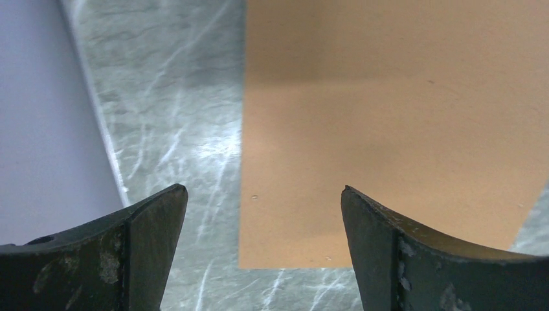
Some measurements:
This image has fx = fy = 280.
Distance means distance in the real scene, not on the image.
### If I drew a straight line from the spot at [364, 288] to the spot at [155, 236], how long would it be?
About 8.6 centimeters.

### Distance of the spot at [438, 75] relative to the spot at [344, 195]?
Somewhere around 15.2 centimeters.

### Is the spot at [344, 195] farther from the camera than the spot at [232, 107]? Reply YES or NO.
NO

